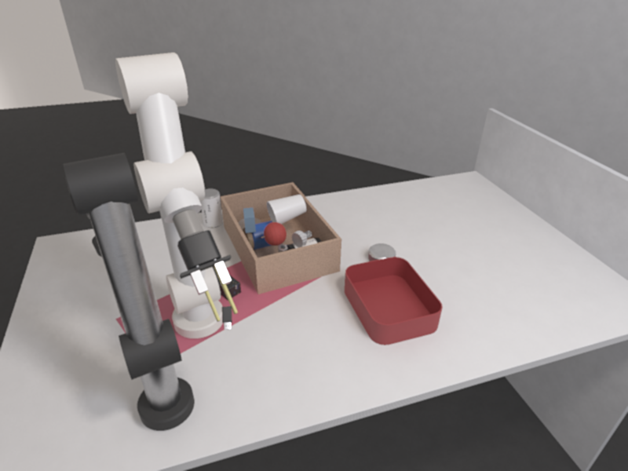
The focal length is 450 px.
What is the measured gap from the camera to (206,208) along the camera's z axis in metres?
1.505

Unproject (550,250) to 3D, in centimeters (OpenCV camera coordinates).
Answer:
(77.0, 5.0, 145.8)

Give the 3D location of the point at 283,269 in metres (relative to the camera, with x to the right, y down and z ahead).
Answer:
(-0.085, 0.096, 1.263)

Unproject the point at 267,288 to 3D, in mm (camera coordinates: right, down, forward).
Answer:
(-133, 151, 1275)

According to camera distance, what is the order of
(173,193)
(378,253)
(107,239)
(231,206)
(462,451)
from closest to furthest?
(107,239) < (173,193) < (378,253) < (231,206) < (462,451)

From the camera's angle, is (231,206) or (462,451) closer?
(231,206)

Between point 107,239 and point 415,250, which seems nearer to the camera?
point 107,239

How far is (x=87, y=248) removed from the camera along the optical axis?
1449mm

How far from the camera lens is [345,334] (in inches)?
45.24

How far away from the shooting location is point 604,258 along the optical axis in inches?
55.07

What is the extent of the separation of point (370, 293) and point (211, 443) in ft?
1.910

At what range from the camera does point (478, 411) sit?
183.9 cm

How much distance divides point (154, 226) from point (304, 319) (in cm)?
69.3

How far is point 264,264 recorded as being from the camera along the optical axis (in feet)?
4.017

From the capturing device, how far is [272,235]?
4.264 feet

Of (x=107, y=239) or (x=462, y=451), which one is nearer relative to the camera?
(x=107, y=239)

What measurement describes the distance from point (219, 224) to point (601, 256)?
1244mm

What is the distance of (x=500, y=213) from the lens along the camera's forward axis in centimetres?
164.6

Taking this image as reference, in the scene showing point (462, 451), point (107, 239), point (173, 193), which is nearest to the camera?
point (107, 239)

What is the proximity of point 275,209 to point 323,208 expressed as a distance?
34.1 cm

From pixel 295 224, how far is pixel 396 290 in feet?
1.498

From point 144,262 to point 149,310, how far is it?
0.291 ft

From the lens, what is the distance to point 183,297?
1.062m
